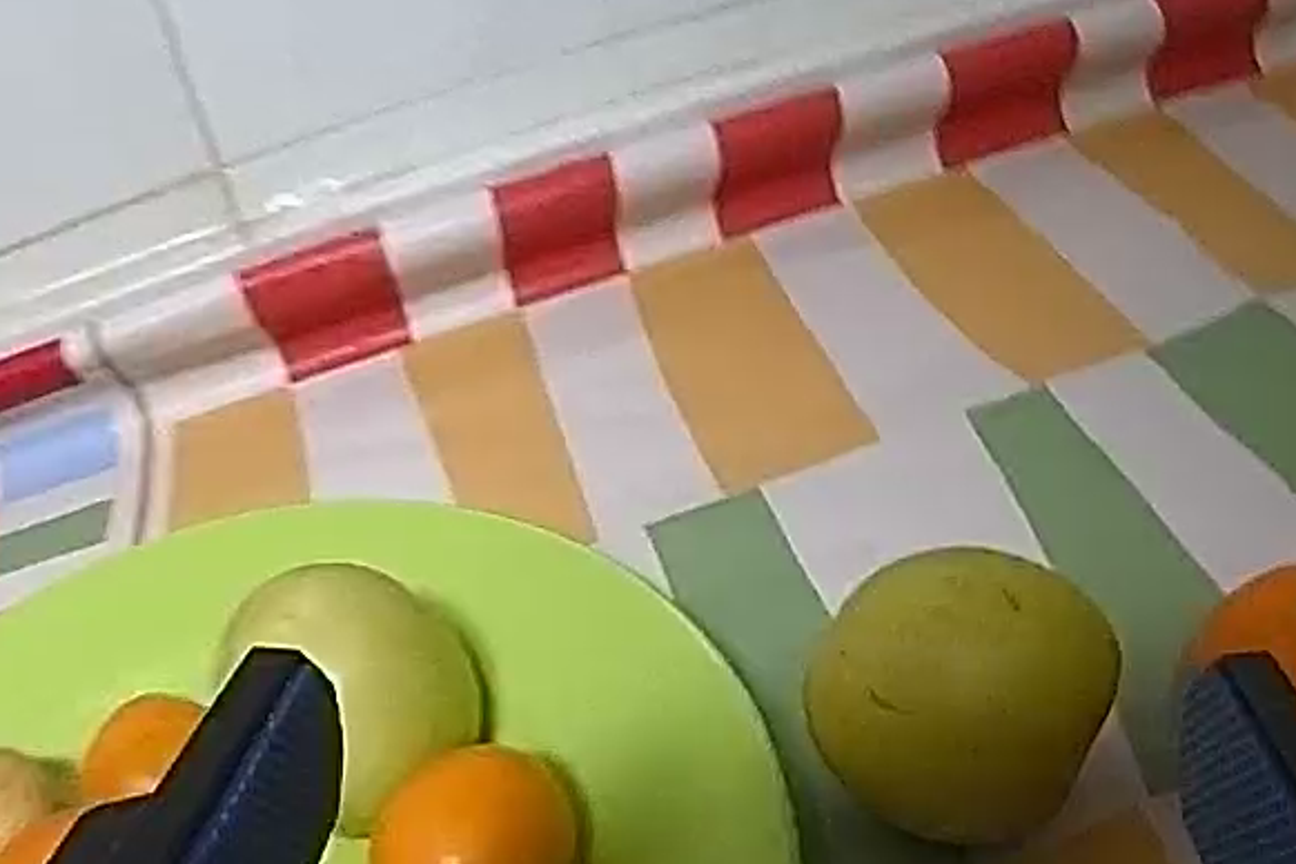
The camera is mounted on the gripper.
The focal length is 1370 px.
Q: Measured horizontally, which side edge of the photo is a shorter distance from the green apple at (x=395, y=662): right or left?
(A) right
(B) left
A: B
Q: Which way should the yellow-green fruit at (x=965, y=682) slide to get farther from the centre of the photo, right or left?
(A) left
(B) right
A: B
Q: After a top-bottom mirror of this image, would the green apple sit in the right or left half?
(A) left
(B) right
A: A
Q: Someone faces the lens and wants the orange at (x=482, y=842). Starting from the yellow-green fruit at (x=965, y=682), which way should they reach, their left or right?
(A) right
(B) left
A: A
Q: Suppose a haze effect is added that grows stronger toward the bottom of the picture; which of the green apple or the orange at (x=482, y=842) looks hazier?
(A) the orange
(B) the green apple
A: A
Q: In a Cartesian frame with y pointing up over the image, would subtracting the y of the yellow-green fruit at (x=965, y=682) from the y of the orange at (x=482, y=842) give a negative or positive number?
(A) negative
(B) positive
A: A
